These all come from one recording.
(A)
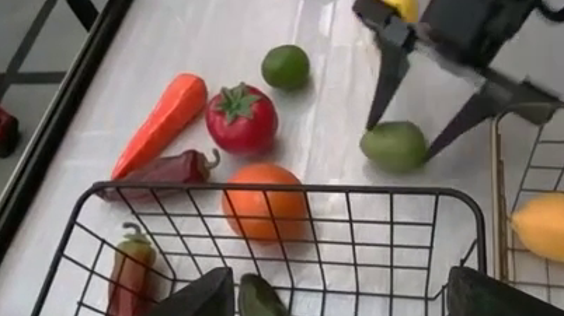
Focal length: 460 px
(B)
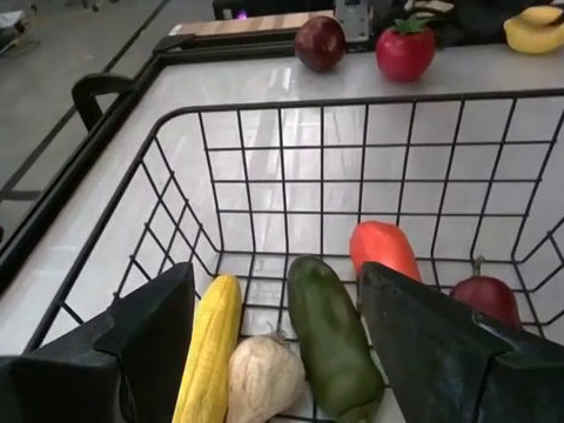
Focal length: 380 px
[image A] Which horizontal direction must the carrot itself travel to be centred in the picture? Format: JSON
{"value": "right"}

